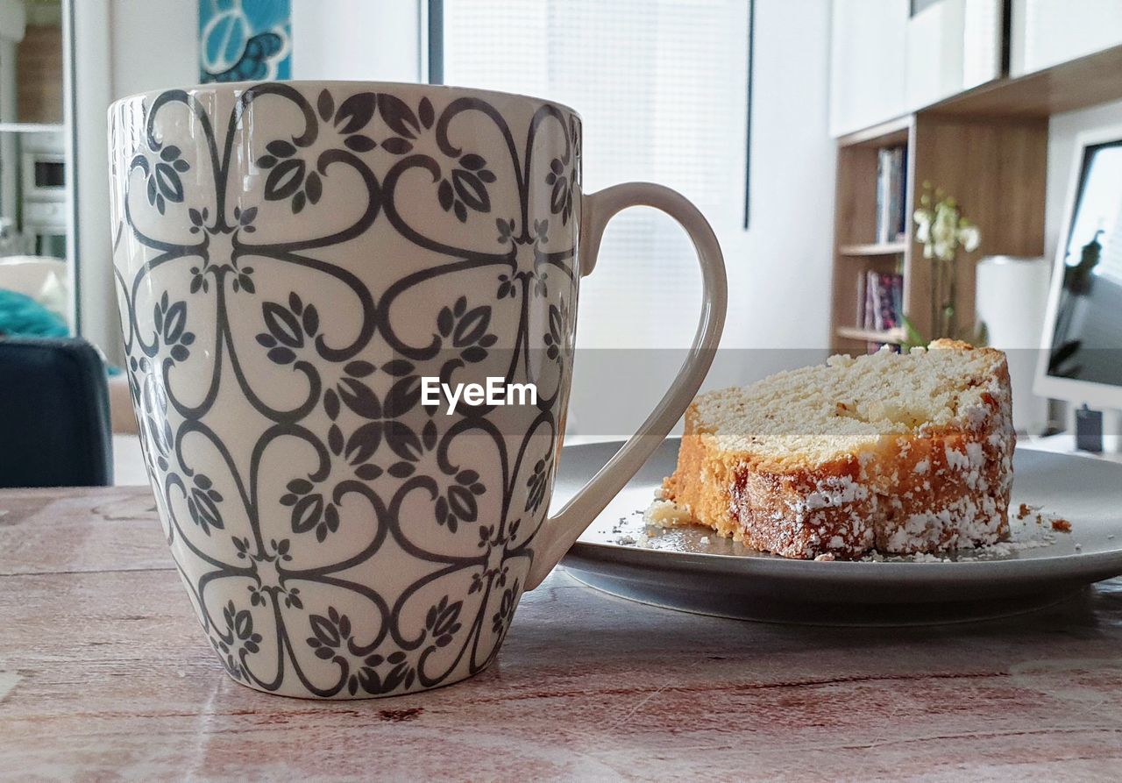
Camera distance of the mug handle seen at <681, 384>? The mug handle seen at <681, 384> sits about 32 cm away.
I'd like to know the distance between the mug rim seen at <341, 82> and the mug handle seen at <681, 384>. 10 cm
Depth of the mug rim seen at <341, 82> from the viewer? Roughly 27 cm from the viewpoint.
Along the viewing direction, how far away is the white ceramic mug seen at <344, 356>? Roughly 28 cm.
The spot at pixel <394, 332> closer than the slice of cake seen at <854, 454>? yes
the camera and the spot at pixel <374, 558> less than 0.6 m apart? yes
